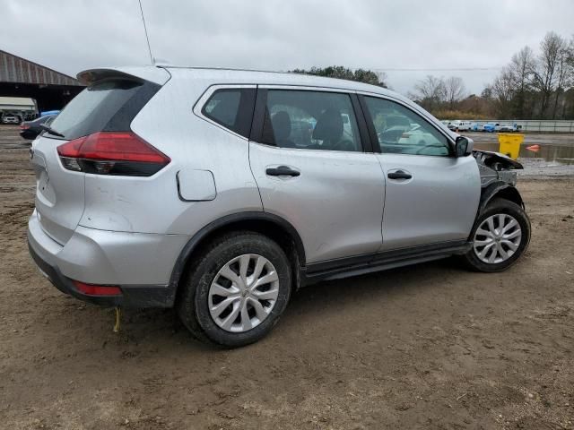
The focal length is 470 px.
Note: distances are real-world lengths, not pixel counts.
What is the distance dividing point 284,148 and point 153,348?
1.63 metres

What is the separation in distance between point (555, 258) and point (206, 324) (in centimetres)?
405

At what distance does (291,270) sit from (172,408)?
4.01 ft

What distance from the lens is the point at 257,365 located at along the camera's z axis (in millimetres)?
2969

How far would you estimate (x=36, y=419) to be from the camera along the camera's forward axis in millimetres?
2418

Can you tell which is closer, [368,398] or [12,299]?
[368,398]

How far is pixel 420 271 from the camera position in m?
4.73

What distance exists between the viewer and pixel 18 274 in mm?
4391

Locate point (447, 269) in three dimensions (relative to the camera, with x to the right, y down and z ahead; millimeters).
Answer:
(1651, 560, 4797)

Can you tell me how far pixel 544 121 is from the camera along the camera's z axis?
185 ft

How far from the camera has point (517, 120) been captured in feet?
204

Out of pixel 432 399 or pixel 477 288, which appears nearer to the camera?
pixel 432 399

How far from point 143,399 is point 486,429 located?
1837 millimetres

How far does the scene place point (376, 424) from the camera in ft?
7.94

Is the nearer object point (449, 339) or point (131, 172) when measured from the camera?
point (131, 172)

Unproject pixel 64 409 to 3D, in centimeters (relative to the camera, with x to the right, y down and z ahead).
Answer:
(-120, 105, 250)

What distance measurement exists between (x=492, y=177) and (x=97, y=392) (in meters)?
3.90

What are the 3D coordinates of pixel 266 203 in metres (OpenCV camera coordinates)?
(-0.13, -0.07, 3.02)

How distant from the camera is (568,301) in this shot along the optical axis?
3.97 meters

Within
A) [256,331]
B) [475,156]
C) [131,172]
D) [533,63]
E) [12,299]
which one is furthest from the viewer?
[533,63]

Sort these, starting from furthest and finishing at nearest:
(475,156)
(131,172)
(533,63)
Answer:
(533,63) → (475,156) → (131,172)

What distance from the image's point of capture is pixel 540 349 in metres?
3.16

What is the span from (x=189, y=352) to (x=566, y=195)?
8.45 meters
